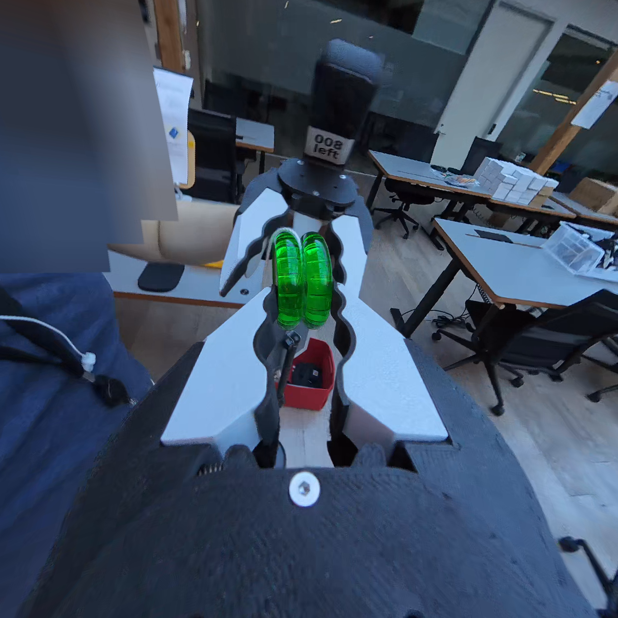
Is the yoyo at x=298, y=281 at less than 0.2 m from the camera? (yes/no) Yes
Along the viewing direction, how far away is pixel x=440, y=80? Approximately 3.95 m
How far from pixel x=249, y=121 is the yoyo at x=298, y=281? Approximately 3.24 m
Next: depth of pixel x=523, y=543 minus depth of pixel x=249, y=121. Approximately -2.62 m
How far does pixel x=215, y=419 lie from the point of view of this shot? Approximately 0.07 m
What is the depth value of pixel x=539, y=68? Approximately 3.90 m
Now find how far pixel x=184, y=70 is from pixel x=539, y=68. Approximately 5.04 m
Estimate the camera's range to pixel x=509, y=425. Approximately 1.68 m
